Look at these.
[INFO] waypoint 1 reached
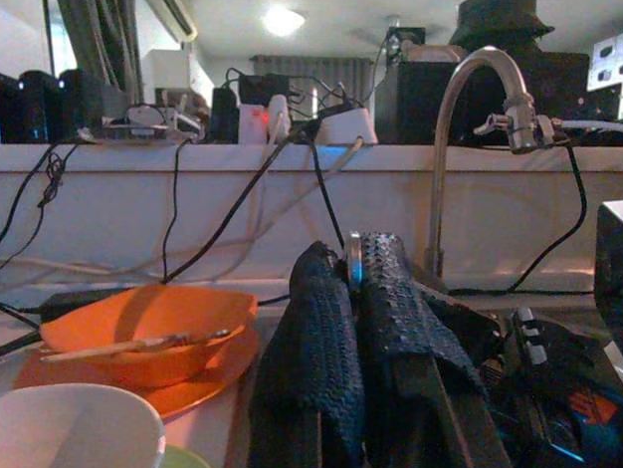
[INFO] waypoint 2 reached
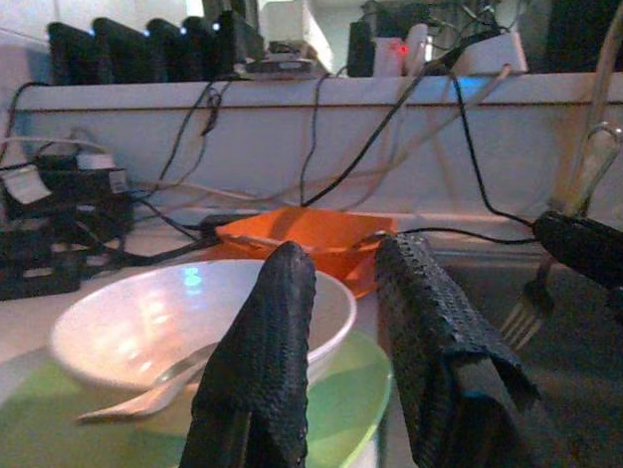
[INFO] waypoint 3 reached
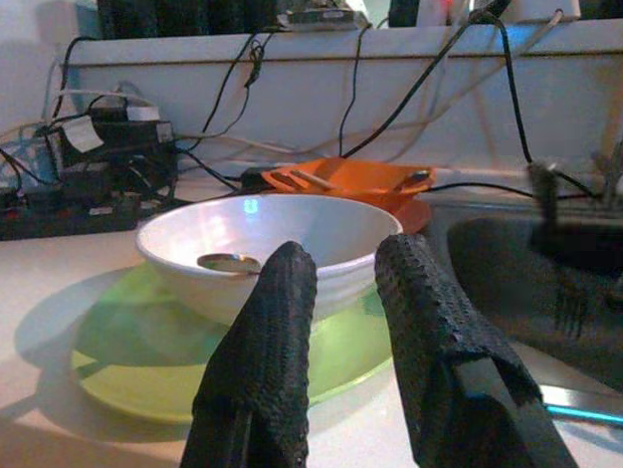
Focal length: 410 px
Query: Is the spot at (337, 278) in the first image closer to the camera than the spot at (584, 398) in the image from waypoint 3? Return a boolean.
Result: true
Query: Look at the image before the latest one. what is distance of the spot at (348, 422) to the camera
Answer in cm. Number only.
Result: 22.9
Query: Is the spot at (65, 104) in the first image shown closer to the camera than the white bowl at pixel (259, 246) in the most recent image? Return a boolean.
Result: false
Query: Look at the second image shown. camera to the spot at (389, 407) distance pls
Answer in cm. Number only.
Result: 24.9
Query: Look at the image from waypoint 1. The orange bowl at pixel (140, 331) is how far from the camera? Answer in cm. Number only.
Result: 45.1
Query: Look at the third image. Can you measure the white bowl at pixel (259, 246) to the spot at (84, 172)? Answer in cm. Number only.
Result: 27.4
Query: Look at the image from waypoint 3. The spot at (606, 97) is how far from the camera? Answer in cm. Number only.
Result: 53.5
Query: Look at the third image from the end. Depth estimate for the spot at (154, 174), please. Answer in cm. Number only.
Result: 56.6
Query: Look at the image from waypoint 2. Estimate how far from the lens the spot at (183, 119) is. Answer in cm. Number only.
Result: 64.3
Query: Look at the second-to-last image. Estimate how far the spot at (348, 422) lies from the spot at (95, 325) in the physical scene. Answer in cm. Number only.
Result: 15.9
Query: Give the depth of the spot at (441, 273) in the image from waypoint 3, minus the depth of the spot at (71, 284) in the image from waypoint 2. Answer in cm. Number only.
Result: -36.2
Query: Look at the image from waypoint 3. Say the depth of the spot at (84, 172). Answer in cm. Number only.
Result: 45.4
